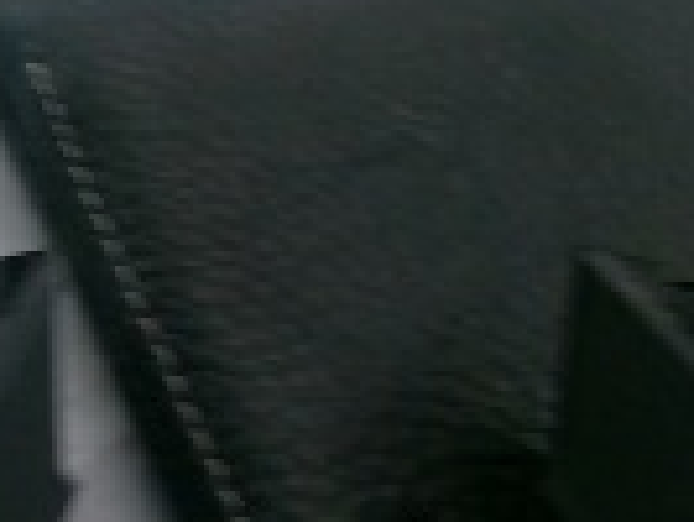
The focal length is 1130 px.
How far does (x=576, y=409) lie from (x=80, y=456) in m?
0.044

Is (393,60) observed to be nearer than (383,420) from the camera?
No

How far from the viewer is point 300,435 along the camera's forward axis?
9.6 cm

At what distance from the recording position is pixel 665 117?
14.1 cm

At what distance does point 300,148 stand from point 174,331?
0.026 metres

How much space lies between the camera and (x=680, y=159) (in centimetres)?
13.7

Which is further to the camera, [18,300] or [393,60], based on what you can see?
[393,60]

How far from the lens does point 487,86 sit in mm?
131

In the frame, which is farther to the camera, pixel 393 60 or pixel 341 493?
pixel 393 60

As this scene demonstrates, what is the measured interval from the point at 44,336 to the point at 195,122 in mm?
32

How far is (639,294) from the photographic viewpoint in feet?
0.300

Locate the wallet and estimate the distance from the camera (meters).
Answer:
(467, 305), 0.109 meters

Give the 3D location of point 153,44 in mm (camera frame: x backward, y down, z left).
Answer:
(-116, -22, 20)

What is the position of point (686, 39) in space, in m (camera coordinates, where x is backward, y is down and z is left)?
(-0.153, -0.028, -0.043)

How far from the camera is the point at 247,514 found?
93 mm

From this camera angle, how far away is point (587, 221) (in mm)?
123

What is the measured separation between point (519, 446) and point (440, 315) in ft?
0.046

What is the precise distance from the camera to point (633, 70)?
0.145m
